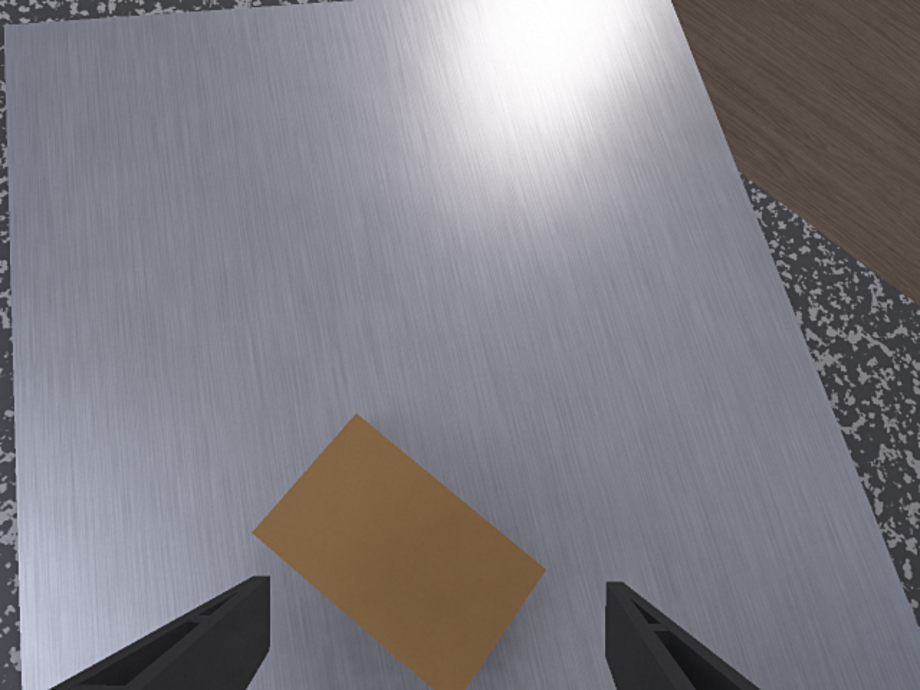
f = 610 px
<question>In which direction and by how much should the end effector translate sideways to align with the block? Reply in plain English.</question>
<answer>The TCP must translate sideways to align with the block, by 0.012 m left.</answer>
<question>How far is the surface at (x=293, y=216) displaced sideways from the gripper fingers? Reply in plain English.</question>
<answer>The side-to-side move that centers the gripper on the surface at (x=293, y=216) is 0.057 m left.</answer>
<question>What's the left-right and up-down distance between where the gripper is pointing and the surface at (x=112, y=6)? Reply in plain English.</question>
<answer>Getting the TCP in line with the surface at (x=112, y=6) takes 0.134 m left and 0.193 m up.</answer>
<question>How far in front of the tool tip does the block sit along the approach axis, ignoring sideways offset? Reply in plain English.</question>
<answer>Projected onto the approach axis, the distance from the fingertips to the block comes to 0.032 m.</answer>
